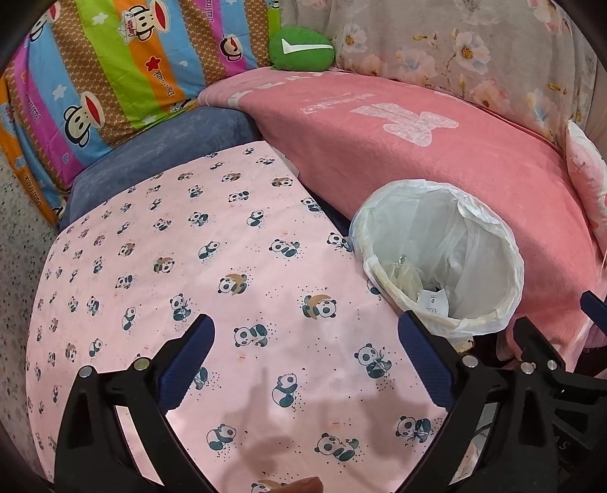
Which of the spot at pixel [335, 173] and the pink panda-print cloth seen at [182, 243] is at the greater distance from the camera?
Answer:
spot at pixel [335, 173]
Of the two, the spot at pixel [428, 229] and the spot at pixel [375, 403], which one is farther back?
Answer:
spot at pixel [428, 229]
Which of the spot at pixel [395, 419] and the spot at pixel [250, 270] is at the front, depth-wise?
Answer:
spot at pixel [395, 419]
